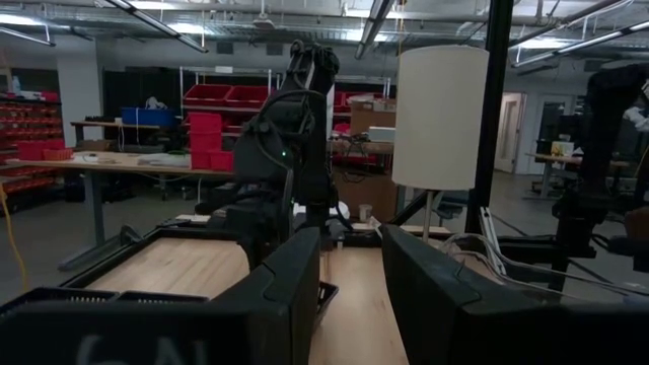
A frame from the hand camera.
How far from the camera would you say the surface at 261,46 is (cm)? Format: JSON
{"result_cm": 498.1}
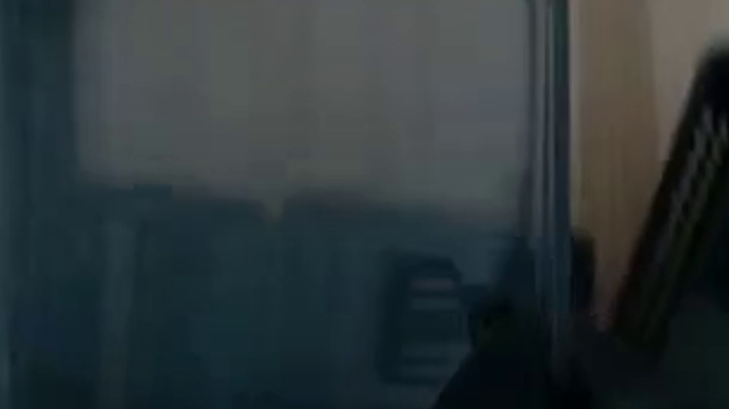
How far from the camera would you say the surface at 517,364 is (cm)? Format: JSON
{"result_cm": 8.3}
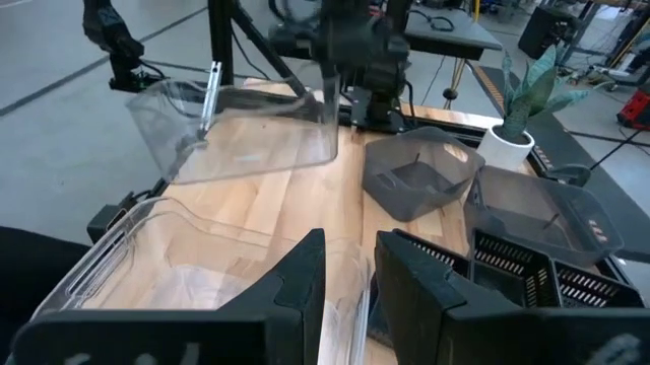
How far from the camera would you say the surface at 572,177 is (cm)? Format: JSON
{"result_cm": 68.4}
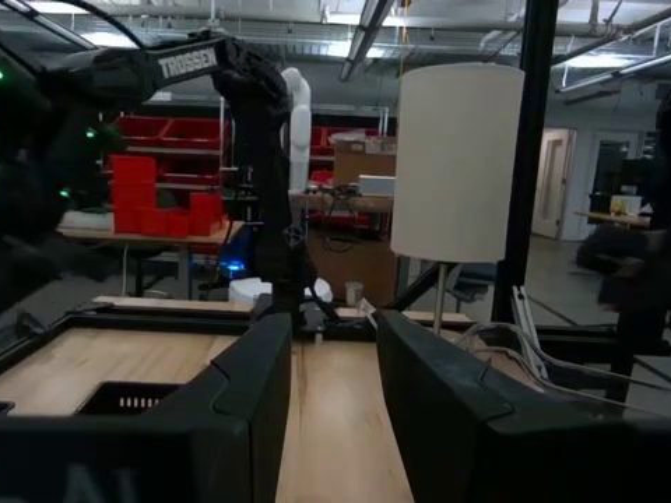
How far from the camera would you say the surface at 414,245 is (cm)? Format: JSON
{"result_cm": 60.6}
